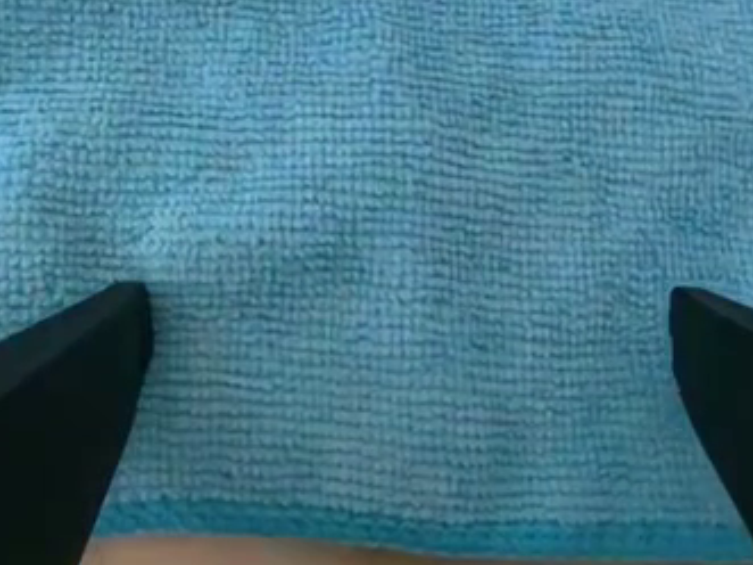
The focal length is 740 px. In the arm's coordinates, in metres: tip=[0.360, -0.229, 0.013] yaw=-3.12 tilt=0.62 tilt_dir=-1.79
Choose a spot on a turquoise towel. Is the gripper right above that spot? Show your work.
Turquoise towel: pixel (415, 67)
Where the gripper would land: (409, 318)
Gap right in the picture ≈ 0.001 m
Gap up in the picture ≈ 0.039 m
Picture right, in the arm's axes = (cos(yaw), sin(yaw)) = (cos(-3.12), sin(-3.12)) = (-1.000, -0.022)
Picture up, in the arm's axes = (-sin(yaw), cos(yaw)) = (0.022, -1.000)
Move = gap right × picture right + gap up × picture up = 0.001 × (-1.000, -0.022) + 0.039 × (0.022, -1.000) = (0.000, -0.039) m
Goal = tip + move = (0.360, -0.229) + (0.000, -0.039) = (0.360, -0.268) m
Length of the move = √(0.000² + (-0.039)²) = 0.039 m
Lined up (within 0.02 m)? 0.039 ≥ 0.02, so no
